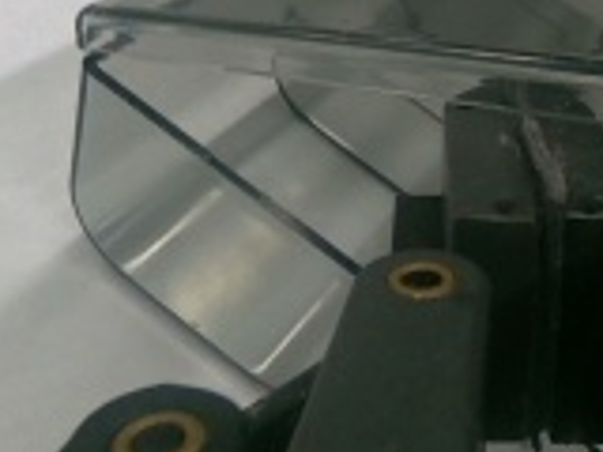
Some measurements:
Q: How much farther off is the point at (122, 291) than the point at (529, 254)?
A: Around 82 mm deeper.
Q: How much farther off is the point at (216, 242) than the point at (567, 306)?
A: Around 91 mm deeper.
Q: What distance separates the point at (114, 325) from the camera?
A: Maybe 156 mm.
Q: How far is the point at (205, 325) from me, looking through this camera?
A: About 159 mm.
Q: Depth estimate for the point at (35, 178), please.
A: It's 169 mm away.
